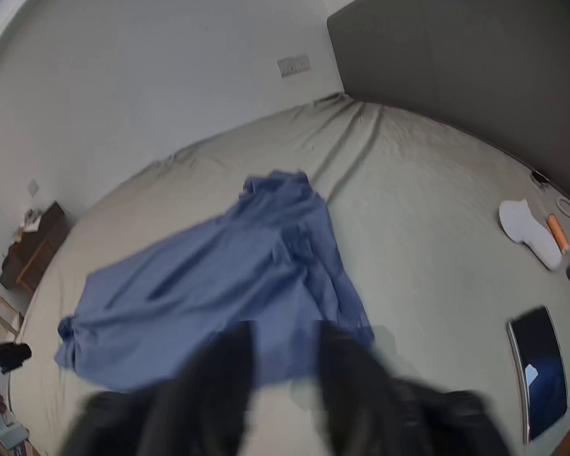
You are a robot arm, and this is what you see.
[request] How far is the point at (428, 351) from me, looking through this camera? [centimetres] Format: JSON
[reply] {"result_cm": 15.7}
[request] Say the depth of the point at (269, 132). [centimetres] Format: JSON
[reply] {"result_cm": 83.2}
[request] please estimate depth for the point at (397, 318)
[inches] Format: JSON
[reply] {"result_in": 7.7}
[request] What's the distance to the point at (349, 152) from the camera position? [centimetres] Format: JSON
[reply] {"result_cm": 49.1}
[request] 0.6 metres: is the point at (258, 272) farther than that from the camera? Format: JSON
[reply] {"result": false}
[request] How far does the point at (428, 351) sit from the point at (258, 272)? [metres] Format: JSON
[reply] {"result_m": 0.226}
